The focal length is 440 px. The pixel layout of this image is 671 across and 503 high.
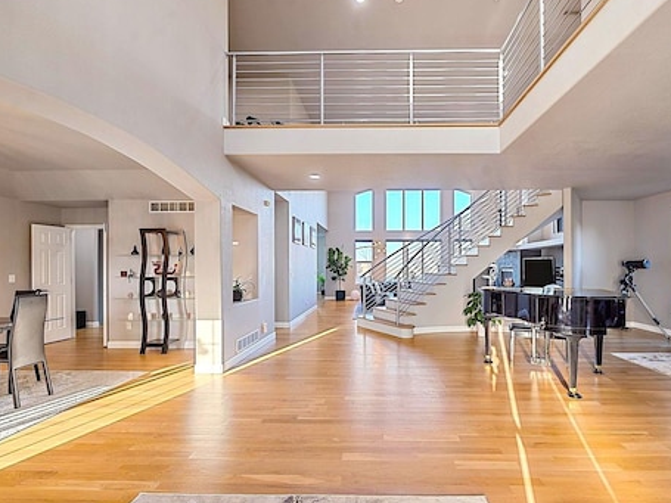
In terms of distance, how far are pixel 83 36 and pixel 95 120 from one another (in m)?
0.50

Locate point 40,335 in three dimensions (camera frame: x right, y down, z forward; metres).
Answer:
(-2.82, 0.82, 4.52)

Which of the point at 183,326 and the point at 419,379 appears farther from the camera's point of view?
the point at 183,326

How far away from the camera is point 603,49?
104 inches

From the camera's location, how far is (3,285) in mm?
6927

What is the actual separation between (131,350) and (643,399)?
21.9 feet

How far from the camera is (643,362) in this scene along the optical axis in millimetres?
5162

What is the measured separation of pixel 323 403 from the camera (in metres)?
3.96

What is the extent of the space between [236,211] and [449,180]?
3117 millimetres

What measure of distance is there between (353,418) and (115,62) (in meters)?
3.19

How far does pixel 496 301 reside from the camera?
5.45 metres

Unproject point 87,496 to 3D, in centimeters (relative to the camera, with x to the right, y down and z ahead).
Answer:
(-134, 135, 250)

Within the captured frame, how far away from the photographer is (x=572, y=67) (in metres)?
3.06

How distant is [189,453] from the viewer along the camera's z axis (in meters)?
3.01

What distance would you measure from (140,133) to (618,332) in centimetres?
787

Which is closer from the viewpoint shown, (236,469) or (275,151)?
(236,469)

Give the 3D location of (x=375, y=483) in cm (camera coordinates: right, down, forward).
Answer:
(24, 134, 249)

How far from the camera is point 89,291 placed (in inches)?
383

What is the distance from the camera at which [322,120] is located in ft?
17.4

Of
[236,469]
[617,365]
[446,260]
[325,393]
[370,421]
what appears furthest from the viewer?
[446,260]

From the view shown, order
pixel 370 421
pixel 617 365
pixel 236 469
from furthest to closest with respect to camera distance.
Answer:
pixel 617 365
pixel 370 421
pixel 236 469

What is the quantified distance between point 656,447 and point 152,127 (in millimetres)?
4467

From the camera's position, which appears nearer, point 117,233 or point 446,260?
point 117,233
